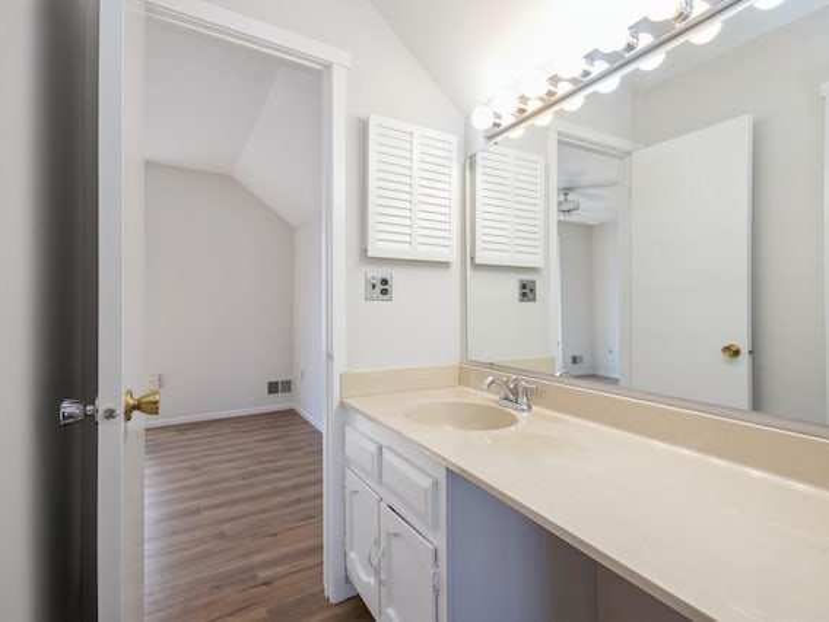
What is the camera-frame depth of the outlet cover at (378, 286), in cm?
166.8
